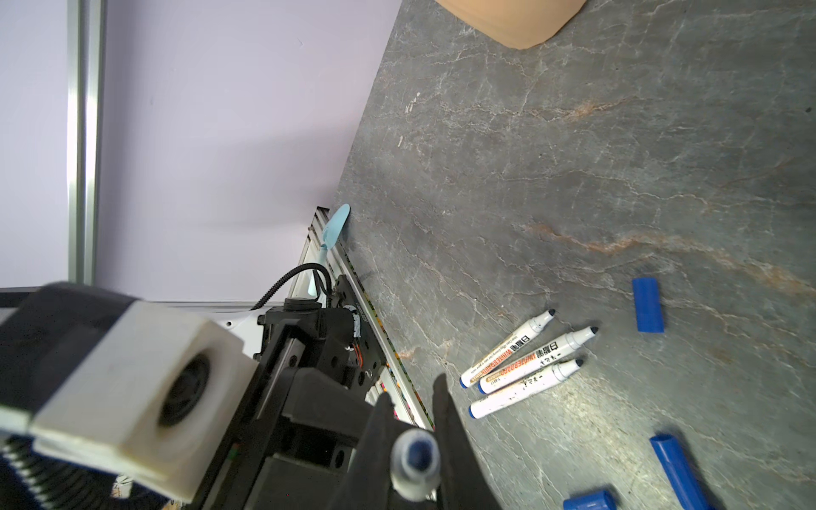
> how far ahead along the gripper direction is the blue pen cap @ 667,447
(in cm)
4.2
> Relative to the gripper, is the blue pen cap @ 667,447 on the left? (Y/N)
N
